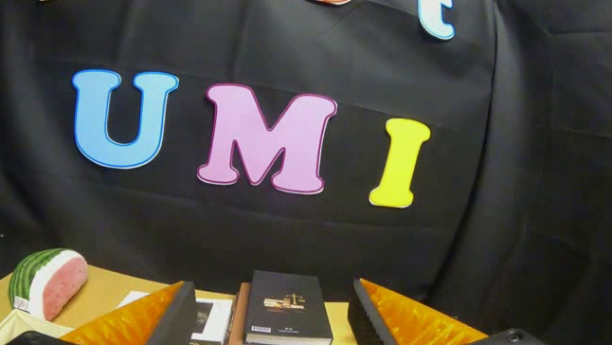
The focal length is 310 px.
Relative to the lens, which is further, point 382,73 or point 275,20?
point 382,73

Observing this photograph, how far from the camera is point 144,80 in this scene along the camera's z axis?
2.484 feet

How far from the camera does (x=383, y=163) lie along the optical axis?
3.059 ft

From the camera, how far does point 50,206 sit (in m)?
0.747

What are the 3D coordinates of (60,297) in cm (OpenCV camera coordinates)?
(-55.0, 33.8, 48.8)

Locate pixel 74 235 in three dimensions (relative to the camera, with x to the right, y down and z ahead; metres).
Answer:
(-0.738, 0.243, 0.781)

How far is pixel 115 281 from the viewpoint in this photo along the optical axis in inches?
28.08

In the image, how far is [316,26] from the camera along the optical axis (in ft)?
2.685

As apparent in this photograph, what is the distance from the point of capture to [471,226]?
3.348 feet

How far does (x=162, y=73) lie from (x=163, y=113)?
0.433 ft

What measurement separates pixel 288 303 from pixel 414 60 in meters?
0.868

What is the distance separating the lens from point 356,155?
0.913 meters

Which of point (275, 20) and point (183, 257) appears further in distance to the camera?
point (183, 257)

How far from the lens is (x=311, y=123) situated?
0.869 m

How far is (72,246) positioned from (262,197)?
2.211 ft

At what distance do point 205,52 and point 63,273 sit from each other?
2.506 feet

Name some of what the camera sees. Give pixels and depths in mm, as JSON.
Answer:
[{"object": "watermelon slice model", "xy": [51, 282], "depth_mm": 471}]
